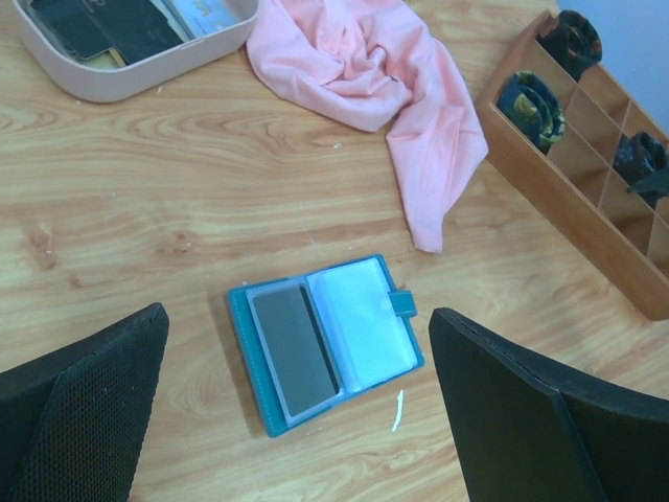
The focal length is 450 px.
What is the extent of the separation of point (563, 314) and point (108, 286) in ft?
1.501

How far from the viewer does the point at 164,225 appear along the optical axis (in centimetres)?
32.5

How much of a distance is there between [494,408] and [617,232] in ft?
1.654

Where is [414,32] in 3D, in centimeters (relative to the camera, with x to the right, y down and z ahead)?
(7.6, -21.1, 44.4)

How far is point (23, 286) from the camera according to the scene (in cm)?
26.7

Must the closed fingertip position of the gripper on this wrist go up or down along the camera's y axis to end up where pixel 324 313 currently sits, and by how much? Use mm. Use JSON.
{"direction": "down", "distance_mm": 29}

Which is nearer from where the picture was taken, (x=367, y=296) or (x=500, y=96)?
(x=367, y=296)

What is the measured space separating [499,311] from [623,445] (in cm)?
41.9

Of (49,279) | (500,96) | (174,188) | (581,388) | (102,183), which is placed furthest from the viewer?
(500,96)

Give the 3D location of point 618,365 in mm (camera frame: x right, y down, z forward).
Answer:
(316, 128, 524)

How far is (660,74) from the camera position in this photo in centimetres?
71.7

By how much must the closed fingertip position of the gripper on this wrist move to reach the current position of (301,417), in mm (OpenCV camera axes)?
(-11, 94, 159)

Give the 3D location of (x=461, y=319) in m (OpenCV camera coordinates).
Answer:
(0.036, 0.019, 0.130)

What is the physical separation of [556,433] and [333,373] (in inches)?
10.75

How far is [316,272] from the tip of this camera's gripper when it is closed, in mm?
215

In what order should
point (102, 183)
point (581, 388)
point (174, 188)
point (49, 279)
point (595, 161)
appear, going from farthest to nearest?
point (595, 161) > point (174, 188) > point (102, 183) > point (49, 279) > point (581, 388)

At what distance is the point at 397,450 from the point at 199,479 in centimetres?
15.6

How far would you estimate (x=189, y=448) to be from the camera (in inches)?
11.19

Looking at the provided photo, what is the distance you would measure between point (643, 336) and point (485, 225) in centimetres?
25.6

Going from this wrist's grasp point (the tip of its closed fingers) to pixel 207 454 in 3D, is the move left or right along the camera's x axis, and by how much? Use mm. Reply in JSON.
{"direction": "left", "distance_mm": 72}

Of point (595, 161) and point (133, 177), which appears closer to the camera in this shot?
point (133, 177)

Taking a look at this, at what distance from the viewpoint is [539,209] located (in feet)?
1.795

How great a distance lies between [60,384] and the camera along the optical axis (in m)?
0.080

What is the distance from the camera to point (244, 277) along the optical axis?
1.121 feet

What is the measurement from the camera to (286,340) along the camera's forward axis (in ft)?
1.058

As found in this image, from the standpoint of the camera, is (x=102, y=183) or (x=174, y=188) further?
(x=174, y=188)

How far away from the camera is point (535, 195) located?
1.756 feet
